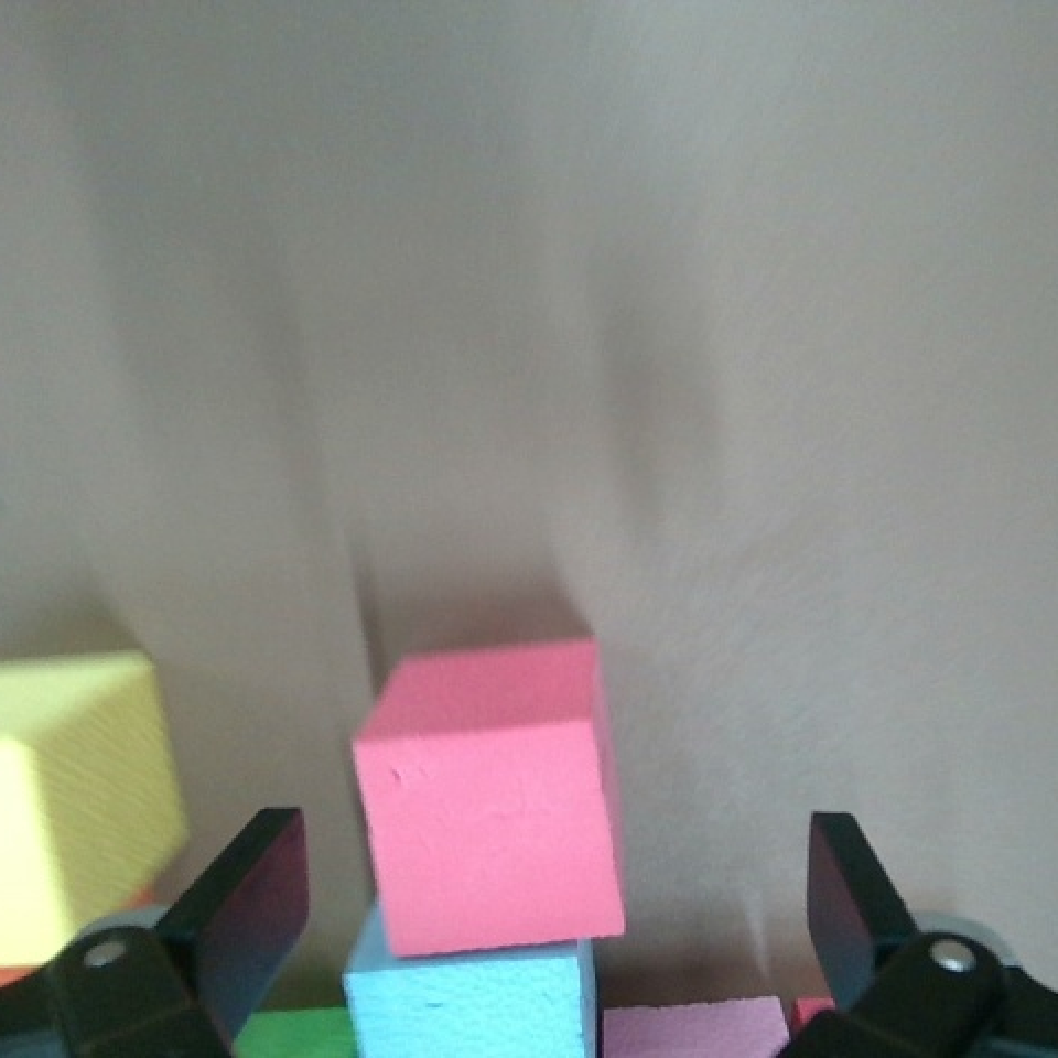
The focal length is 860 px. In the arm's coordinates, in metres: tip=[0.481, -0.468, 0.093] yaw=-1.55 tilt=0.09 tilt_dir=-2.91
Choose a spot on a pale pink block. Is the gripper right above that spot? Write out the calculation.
Pale pink block: pixel (743, 1026)
Where the gripper would land: (564, 761)
Error right in the picture ≈ 0.053 m
Error up in the picture ≈ -0.119 m
Picture right, in the arm's axes = (cos(yaw), sin(yaw)) = (cos(-1.55), sin(-1.55)) = (0.021, -1.000)
Picture up, in the arm's axes = (-sin(yaw), cos(yaw)) = (1.000, 0.021)
Move = error right × picture right + error up × picture up = 0.053 × (0.021, -1.000) + (-0.119) × (1.000, 0.021) = (-0.118, -0.055) m
Goal = tip + move = (0.481, -0.468) + (-0.118, -0.055) = (0.363, -0.523) m
Length of the move = √((-0.118)² + (-0.055)²) = 0.130 m
Lined up (within 0.02 m)? 0.130 ≥ 0.02, so no
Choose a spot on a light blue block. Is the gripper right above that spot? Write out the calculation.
Light blue block: pixel (512, 1001)
Where the gripper would land: (564, 761)
Error right in the picture ≈ -0.016 m
Error up in the picture ≈ -0.065 m
Picture right, in the arm's axes = (cos(yaw), sin(yaw)) = (cos(-1.55), sin(-1.55)) = (0.021, -1.000)
Picture up, in the arm's axes = (-sin(yaw), cos(yaw)) = (1.000, 0.021)
Move = error right × picture right + error up × picture up = -0.016 × (0.021, -1.000) + (-0.065) × (1.000, 0.021) = (-0.065, 0.015) m
Goal = tip + move = (0.481, -0.468) + (-0.065, 0.015) = (0.416, -0.453) m
Length of the move = √((-0.065)² + 0.015²) = 0.067 m
Lined up (within 0.02 m)? 0.067 ≥ 0.02, so no
